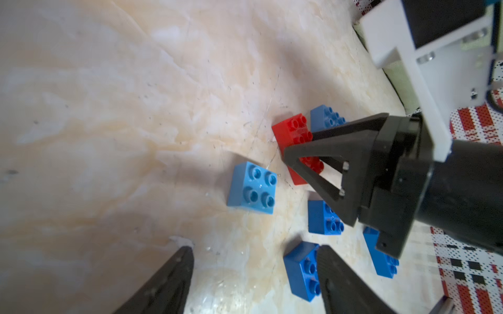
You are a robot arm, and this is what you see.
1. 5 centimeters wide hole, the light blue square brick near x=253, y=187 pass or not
yes
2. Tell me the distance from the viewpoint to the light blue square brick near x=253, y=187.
13.1 centimeters
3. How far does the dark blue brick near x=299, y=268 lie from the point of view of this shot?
14.8 centimeters
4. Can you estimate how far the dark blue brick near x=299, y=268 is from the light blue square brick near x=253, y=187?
7.9 centimeters
